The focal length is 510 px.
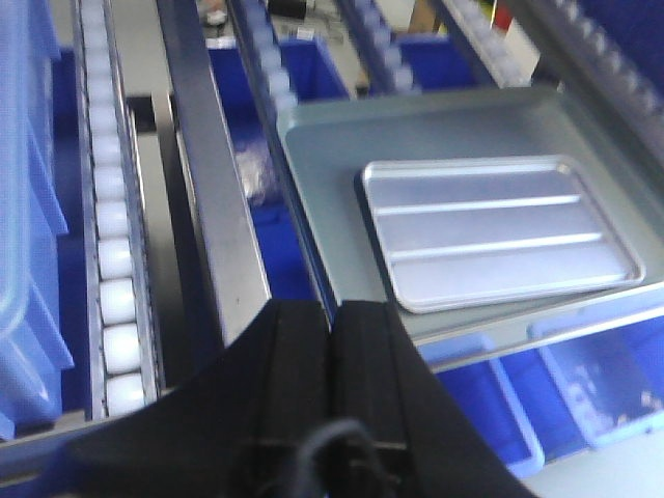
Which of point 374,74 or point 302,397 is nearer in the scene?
point 302,397

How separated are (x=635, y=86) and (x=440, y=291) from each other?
35.2 cm

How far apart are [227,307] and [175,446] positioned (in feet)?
0.964

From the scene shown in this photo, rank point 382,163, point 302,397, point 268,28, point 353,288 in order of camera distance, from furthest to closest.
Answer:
point 268,28 → point 382,163 → point 353,288 → point 302,397

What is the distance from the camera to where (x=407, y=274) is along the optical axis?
0.389 metres

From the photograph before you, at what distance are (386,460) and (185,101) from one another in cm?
42.3

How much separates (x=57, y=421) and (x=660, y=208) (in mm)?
536

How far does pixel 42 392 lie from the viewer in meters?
0.287

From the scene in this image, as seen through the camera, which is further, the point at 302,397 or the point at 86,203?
the point at 86,203

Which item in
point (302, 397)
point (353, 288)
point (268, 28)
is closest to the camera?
point (302, 397)

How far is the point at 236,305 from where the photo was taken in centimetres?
35.3

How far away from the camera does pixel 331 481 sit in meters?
0.076

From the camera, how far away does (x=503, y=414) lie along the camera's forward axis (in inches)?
32.27

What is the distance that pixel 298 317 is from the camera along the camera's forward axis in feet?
0.330

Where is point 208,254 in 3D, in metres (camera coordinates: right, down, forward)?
(-0.080, 0.020, 0.367)

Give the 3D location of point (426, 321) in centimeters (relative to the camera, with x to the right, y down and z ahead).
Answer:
(7.9, 7.0, 37.9)

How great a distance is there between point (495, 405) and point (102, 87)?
0.753 m

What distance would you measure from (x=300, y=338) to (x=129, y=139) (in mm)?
433

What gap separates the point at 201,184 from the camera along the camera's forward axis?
0.403m

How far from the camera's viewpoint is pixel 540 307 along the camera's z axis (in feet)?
1.307

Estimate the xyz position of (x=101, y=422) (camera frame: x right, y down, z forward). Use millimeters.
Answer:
(-137, 123, 324)

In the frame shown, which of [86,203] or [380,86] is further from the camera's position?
[380,86]

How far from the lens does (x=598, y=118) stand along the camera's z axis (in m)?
0.561
